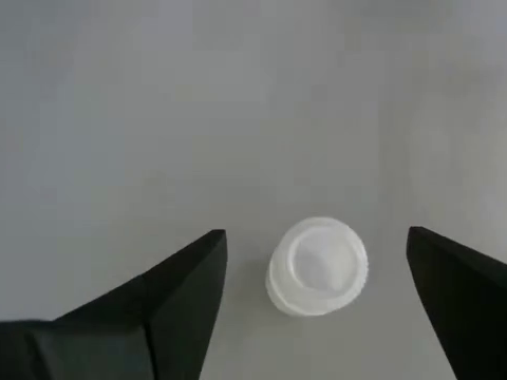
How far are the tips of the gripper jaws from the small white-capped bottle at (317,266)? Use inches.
0.3 in

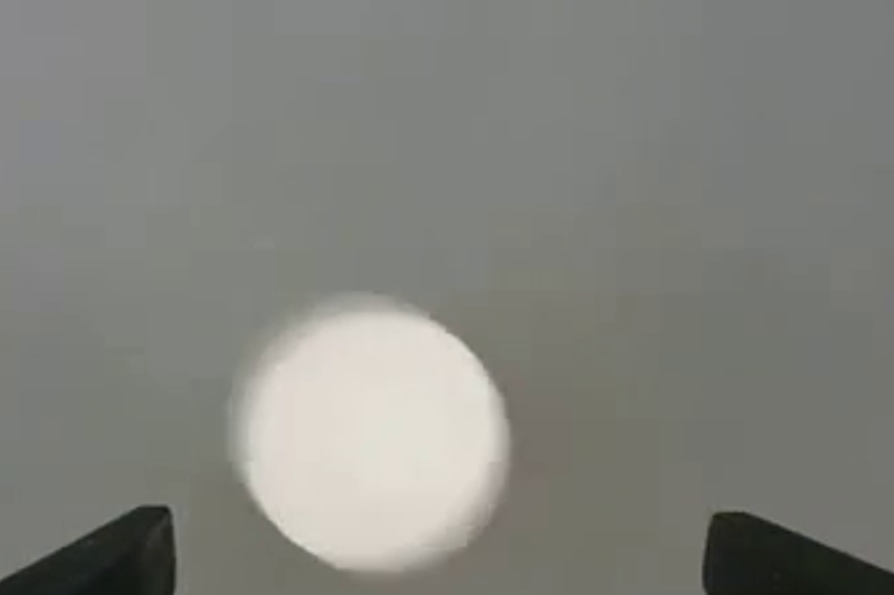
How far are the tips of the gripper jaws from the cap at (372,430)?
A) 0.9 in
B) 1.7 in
B

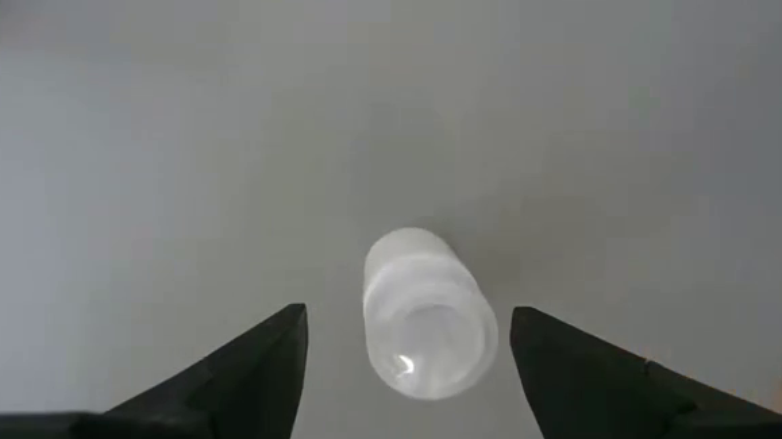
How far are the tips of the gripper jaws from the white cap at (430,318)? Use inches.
0.2 in

